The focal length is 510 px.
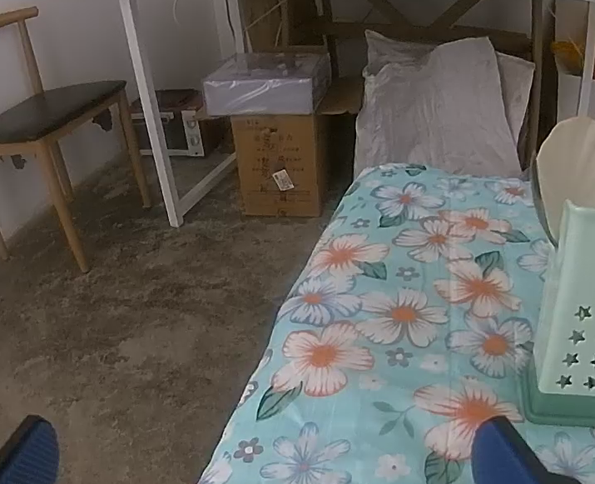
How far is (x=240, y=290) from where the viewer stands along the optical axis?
3.912 feet

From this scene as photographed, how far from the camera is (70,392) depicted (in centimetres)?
94.4

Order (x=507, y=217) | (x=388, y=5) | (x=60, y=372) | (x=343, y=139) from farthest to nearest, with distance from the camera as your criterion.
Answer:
(x=388, y=5) → (x=343, y=139) → (x=60, y=372) → (x=507, y=217)

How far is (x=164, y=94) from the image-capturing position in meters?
1.90

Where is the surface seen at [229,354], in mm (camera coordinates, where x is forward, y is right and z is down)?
(1018, -138, 228)

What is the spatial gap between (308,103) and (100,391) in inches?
32.60

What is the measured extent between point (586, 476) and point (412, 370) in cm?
13.3

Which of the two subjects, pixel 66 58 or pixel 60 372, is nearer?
pixel 60 372

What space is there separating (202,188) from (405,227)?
1.17m

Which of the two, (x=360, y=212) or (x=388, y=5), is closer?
(x=360, y=212)

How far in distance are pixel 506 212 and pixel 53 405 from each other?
35.34 inches

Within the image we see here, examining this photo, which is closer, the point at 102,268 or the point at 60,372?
the point at 60,372

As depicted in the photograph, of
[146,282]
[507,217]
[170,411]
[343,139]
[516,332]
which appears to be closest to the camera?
[516,332]

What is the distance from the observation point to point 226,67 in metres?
1.36

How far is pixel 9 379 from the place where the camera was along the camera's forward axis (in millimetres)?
973

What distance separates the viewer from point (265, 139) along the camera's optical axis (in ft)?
4.36

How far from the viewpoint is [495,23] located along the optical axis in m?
1.72

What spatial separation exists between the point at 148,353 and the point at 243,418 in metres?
0.78

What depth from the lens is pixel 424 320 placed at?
359 millimetres

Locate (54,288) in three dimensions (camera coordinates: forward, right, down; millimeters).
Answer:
(1241, -639, 116)

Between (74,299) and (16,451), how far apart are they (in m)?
1.23

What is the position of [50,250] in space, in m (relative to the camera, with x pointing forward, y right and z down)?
(1.401, -0.732, 0.015)

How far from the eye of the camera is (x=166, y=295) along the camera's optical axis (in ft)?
3.90
